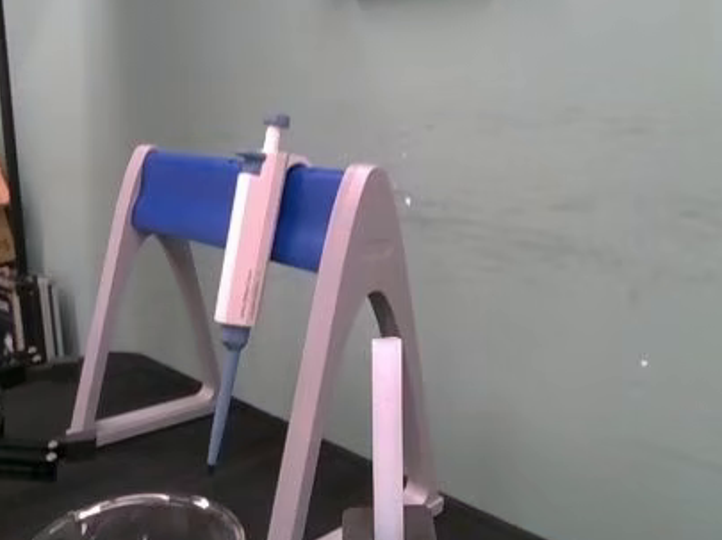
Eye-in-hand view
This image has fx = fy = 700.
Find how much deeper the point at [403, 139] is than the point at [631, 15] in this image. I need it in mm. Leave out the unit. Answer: 209
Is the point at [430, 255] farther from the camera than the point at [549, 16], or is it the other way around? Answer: point at [430, 255]
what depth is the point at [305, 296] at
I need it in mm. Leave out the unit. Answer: 1038
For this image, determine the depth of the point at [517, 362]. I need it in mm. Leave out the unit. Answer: 814
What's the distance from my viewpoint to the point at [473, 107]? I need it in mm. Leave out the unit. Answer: 803
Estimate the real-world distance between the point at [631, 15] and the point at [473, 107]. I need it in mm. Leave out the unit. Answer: 194
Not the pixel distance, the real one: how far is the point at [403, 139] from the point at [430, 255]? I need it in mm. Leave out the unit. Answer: 148
